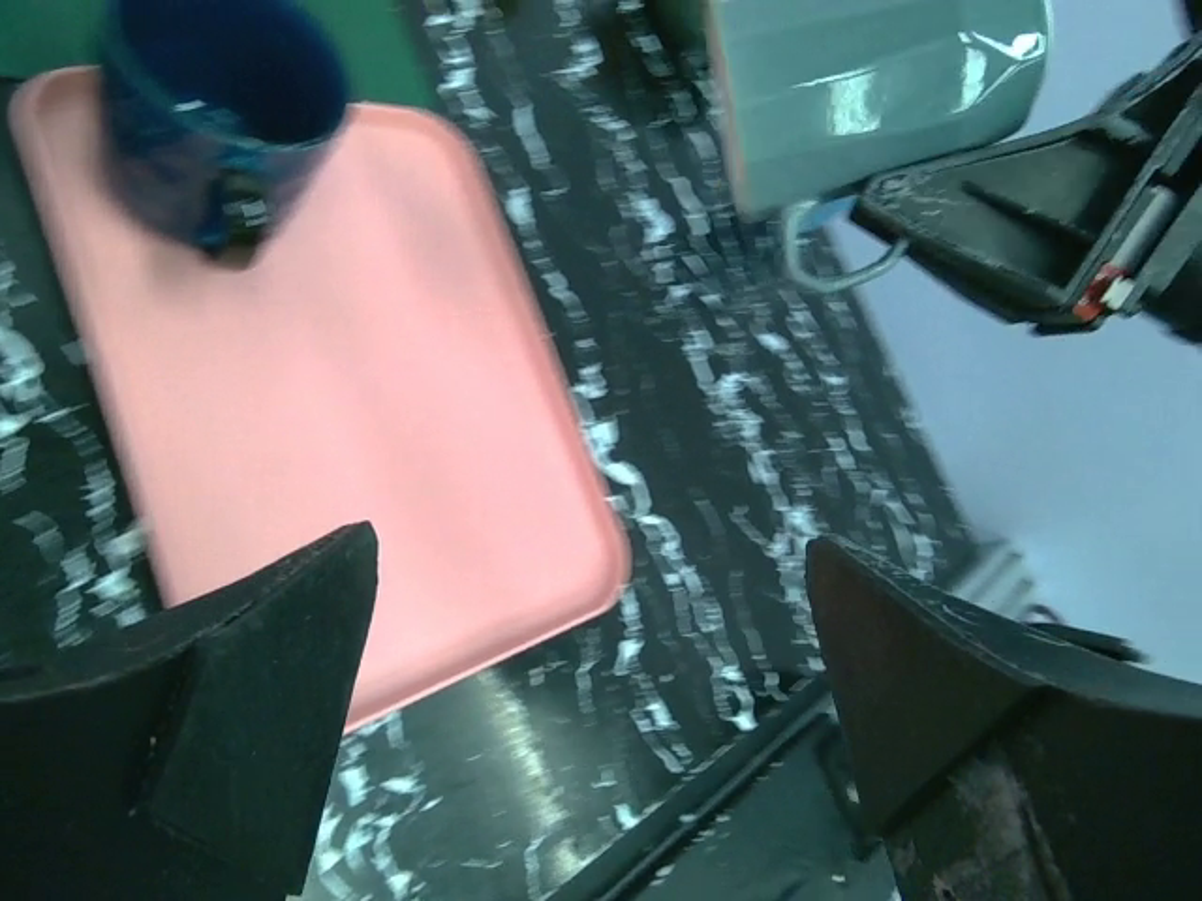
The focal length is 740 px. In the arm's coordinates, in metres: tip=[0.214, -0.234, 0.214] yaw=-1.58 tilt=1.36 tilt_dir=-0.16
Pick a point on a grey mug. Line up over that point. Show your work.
Grey mug: pixel (874, 85)
Spot straight below the gripper: (300, 673)
Gap right in the picture: about 0.090 m
Gap up in the picture: about 0.177 m
Picture right, in the arm's axes = (cos(yaw), sin(yaw)) = (cos(-1.58), sin(-1.58)) = (-0.009, -1.000)
Picture up, in the arm's axes = (-sin(yaw), cos(yaw)) = (1.000, -0.009)
Move = gap right * picture right + gap up * picture up = 0.090 * (-0.009, -1.000) + 0.177 * (1.000, -0.009) = (0.176, -0.092) m
Target = tip + move = (0.214, -0.234) + (0.176, -0.092) = (0.390, -0.326) m
Length of the move = sqrt(0.176^2 + (-0.092)^2) = 0.199 m
Already lined up (within 0.02 m)? 0.199 >= 0.02, so no
